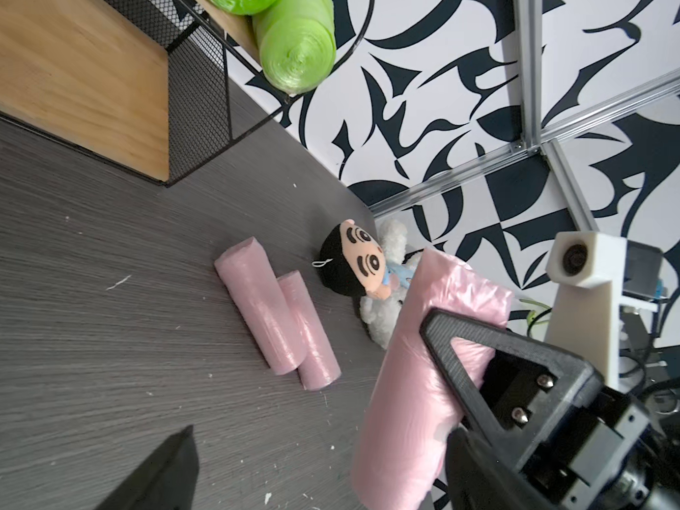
Before approaching the outermost green roll @ <249, 2>, how far must I move horizontally and vertically to be lined up?
[A] right: 3.6 centimeters and up: 12.8 centimeters
[B] left: 3.6 centimeters and down: 12.8 centimeters
[C] left: 3.6 centimeters and up: 12.8 centimeters
[D] right: 3.6 centimeters and down: 12.8 centimeters
[C] left: 3.6 centimeters and up: 12.8 centimeters
What's the along-axis gap between the gripper tips and the outermost green roll @ <249, 2>?
[A] 8.6 centimeters
[B] 16.0 centimeters
[C] 29.7 centimeters
[B] 16.0 centimeters
Is the pink roll @ <412, 413> less than 30 centimeters from where the fingers end?
[A] No
[B] Yes
[B] Yes
